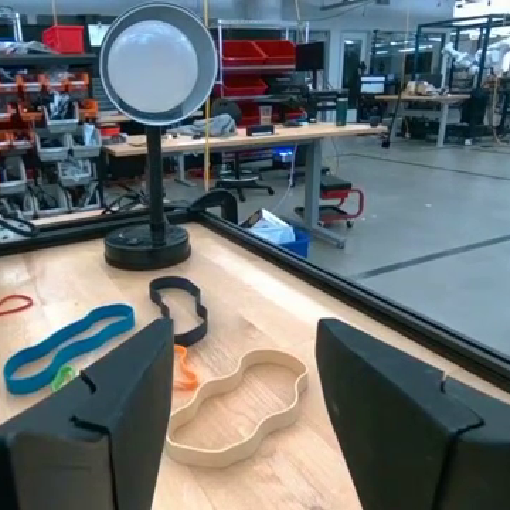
- in my own camera frame should I move up or down so I'm pointing straight at the desk lamp @ column 157, row 55
Reply in plain English.
- Head up to aim at the desk lamp @ column 157, row 55.
- How far must the end effector move forward until its tips are level with the desk lamp @ column 157, row 55? Report lengths in centimetres. Reply in plain English.
- Looks like 42.0cm.
- Which direction, left or right, aligns the end effector with the desk lamp @ column 157, row 55? Reply in plain English.
- Left, judging by the image.
